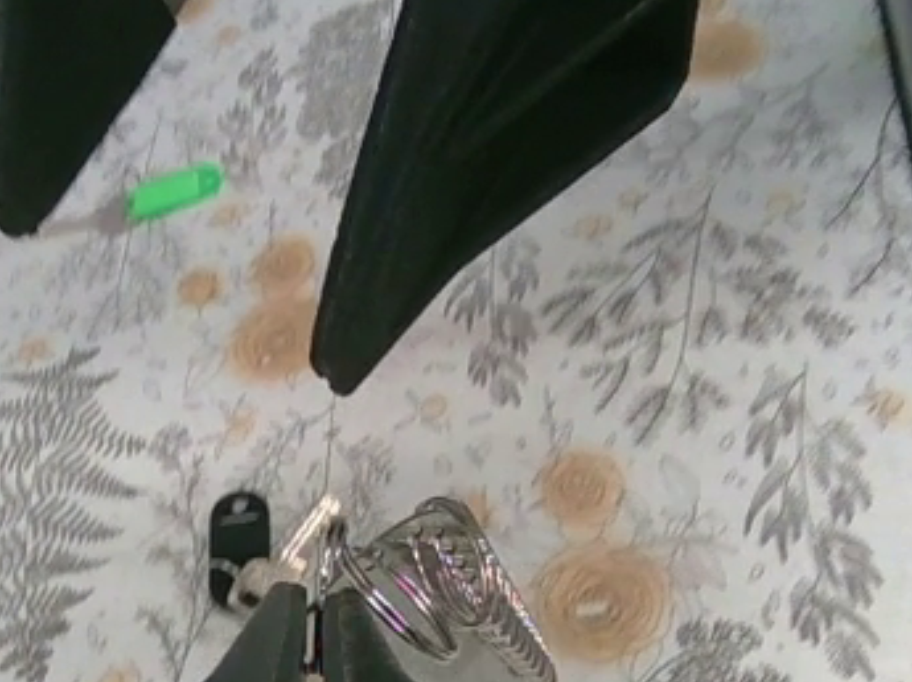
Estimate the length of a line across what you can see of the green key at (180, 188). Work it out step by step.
Actual span ≈ 4.7 cm
Opposite edges: (128, 206), (221, 175)
Apparent span = √((221 − 128)² + (206 − 175)²) = 98 px
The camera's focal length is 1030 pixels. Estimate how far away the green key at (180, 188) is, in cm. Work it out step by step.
Depth = focal length × actual span / apparent span = 1030 × 4.7 / 98 = 49.4 cm
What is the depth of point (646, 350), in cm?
35.8
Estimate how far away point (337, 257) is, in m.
0.147
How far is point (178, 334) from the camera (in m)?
0.433
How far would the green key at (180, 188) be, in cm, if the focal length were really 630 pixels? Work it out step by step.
Depth = focal length × actual span / apparent span = 630 × 4.7 / 98 = 30.2 cm
